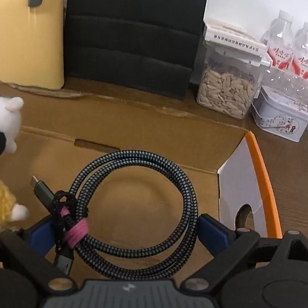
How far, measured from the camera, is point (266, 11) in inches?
14.76

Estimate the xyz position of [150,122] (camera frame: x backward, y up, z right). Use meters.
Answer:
(-0.245, 0.033, -0.004)

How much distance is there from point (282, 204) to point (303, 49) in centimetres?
33.9

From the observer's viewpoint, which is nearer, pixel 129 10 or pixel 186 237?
pixel 186 237

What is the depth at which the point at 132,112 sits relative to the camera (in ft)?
0.787

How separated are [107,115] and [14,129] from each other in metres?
0.106

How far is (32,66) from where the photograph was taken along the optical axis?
11.91 inches

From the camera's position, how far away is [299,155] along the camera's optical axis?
36.3cm

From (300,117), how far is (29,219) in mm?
447

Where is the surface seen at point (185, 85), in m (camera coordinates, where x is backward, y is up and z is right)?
(-0.401, 0.123, 0.058)

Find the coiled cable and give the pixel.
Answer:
(138, 211)

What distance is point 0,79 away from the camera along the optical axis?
0.974ft

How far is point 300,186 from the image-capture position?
0.973 ft

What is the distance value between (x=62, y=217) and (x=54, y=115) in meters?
0.177

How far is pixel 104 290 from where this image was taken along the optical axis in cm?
5.2

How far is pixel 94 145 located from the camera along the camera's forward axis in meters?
0.274

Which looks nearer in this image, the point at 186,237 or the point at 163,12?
the point at 186,237

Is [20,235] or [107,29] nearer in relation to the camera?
[20,235]
